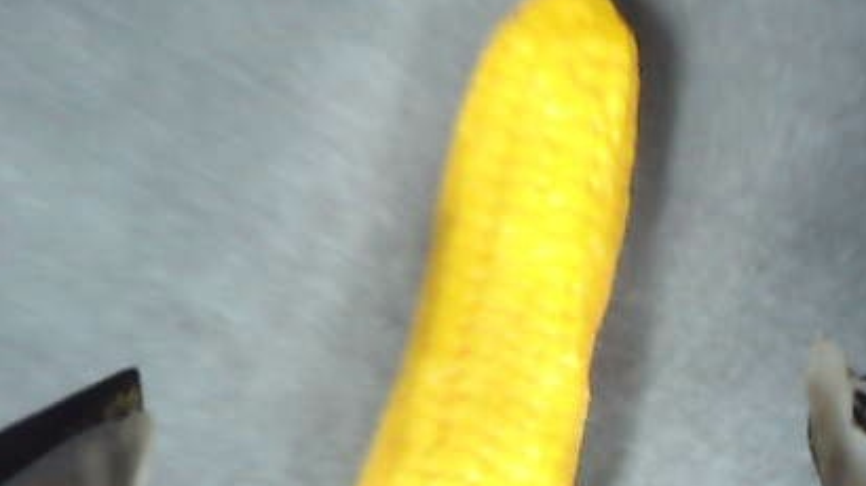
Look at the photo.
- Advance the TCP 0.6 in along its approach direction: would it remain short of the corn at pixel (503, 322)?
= Yes.
